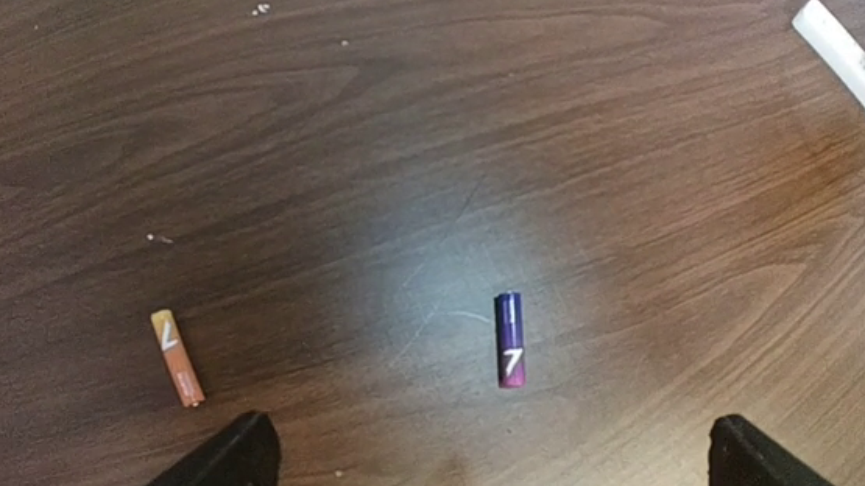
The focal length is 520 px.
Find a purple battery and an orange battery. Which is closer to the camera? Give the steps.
Purple battery: pixel (507, 302), depth: about 23.6 cm
Orange battery: pixel (173, 351), depth: about 19.2 cm
Comparison: 19.2 < 23.6
Answer: orange battery
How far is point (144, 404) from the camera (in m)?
0.187
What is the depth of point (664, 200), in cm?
28.3
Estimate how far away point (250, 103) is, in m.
0.251
